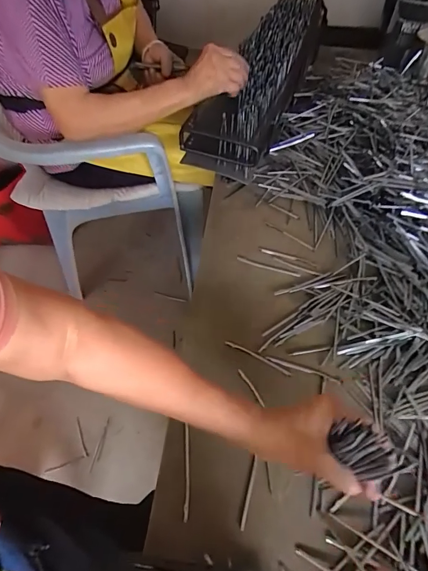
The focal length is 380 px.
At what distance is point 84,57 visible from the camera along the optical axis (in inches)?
25.14

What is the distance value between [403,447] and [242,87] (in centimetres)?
59.8

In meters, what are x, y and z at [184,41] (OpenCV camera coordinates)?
(-0.145, -1.197, 1.801)

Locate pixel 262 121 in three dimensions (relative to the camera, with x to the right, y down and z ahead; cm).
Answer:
(8.9, -30.2, 68.3)

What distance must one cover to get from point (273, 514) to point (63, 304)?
1.086ft

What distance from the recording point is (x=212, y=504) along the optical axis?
442 millimetres

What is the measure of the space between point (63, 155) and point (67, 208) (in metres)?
0.19

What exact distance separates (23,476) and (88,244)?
91.3 centimetres

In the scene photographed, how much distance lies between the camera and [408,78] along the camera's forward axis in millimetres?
913

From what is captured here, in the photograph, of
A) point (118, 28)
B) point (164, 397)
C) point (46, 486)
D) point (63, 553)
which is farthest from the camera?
point (118, 28)

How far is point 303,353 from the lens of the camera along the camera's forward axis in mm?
547

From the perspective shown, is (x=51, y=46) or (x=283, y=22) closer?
(x=51, y=46)

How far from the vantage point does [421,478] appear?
454mm

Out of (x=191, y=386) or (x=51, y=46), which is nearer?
(x=191, y=386)

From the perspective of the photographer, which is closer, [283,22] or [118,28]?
[118,28]

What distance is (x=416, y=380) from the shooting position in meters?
0.53

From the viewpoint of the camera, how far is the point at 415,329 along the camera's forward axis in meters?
0.55

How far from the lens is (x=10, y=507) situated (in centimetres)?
40.8

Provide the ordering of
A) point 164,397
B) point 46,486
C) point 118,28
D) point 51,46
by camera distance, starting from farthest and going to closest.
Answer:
point 118,28
point 51,46
point 46,486
point 164,397

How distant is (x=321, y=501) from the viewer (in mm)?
446

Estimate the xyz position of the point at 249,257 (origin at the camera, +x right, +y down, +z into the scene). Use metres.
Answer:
(0.059, -0.048, 0.634)

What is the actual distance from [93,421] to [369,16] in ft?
7.78

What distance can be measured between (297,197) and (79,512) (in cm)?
59.4
